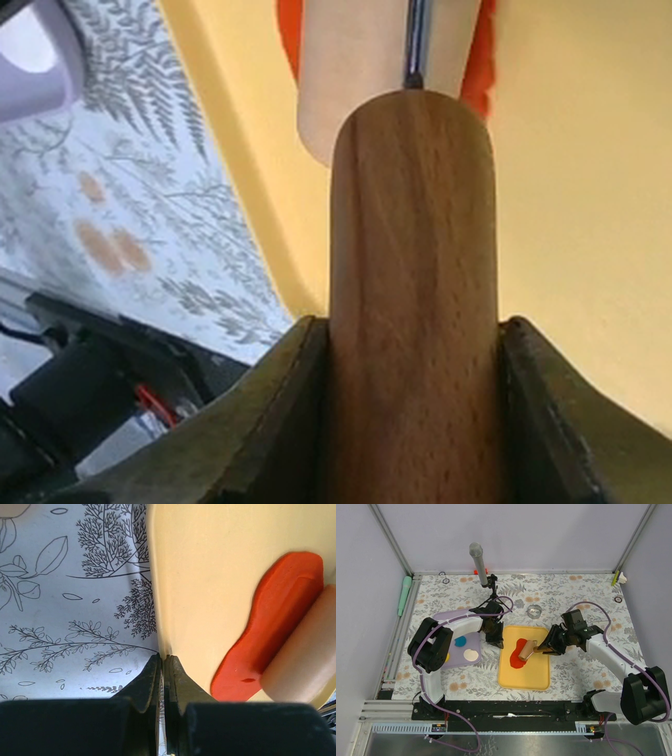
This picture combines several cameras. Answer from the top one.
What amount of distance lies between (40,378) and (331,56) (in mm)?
424

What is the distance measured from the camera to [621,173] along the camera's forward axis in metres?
0.222

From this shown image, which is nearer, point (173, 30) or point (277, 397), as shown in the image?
point (277, 397)

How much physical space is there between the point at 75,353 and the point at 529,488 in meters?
0.521

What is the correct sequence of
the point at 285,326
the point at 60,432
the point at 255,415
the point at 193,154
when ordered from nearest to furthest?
the point at 255,415, the point at 193,154, the point at 285,326, the point at 60,432

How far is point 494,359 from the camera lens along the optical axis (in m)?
0.125

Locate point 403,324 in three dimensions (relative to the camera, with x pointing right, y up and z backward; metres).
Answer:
(0.010, -0.010, -0.124)

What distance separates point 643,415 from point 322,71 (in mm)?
153

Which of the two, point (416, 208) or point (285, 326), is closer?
point (416, 208)

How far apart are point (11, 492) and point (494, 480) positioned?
0.468m

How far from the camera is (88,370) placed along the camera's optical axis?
57.1 cm

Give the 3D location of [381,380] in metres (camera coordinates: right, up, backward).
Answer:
(0.006, -0.017, -0.119)

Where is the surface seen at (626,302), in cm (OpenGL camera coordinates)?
(8.3, -1.4, -24.8)

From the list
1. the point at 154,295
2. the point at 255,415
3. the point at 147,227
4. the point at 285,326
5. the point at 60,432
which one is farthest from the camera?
the point at 60,432

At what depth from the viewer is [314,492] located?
11.0cm

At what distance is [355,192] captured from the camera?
145 mm

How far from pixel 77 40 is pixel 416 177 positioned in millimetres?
281

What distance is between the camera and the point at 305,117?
21.8cm

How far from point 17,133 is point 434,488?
1.435 ft

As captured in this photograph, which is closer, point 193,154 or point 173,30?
point 173,30

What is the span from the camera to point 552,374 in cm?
11.0

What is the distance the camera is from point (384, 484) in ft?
0.357

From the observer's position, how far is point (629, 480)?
78 mm
